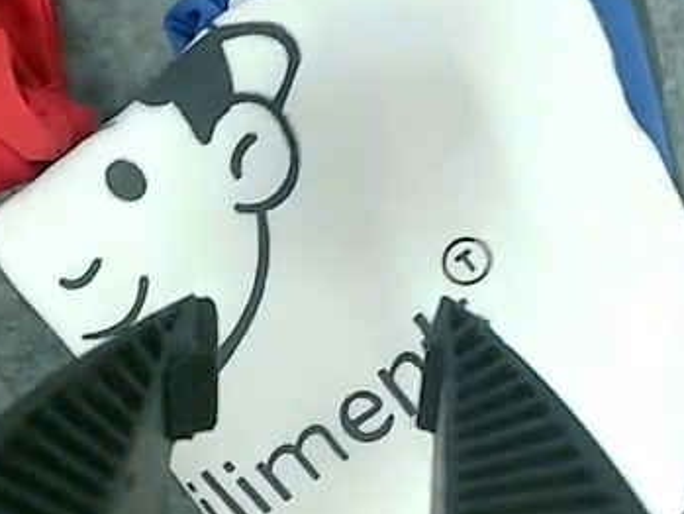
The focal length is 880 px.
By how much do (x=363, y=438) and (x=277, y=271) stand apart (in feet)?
0.145

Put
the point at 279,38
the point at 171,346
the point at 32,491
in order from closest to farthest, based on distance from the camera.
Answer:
1. the point at 32,491
2. the point at 171,346
3. the point at 279,38

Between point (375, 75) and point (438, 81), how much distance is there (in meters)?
0.015

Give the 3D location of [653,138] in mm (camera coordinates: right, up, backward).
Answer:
(88, 34, -256)

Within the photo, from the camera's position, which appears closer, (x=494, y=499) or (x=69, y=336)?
(x=494, y=499)

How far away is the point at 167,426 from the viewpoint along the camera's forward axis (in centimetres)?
12.0

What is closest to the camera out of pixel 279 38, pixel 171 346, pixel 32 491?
pixel 32 491

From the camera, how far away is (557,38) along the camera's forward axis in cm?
21.4

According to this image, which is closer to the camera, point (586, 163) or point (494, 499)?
point (494, 499)

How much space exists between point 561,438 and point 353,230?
0.111 meters

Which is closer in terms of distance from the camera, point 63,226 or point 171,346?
point 171,346

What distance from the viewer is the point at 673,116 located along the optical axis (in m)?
0.312

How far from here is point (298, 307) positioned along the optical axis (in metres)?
0.211

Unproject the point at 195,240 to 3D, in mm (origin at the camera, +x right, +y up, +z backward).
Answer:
(-35, 4, -209)

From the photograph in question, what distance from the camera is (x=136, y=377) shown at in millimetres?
114

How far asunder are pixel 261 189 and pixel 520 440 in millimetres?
118

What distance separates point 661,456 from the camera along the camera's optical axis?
0.223 m

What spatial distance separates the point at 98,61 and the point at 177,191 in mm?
76

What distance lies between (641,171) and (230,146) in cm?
10.0

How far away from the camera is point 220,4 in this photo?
0.227 meters

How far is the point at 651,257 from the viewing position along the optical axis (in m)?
0.221

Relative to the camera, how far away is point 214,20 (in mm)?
208

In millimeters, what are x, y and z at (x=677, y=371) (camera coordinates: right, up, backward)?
(80, -27, -224)
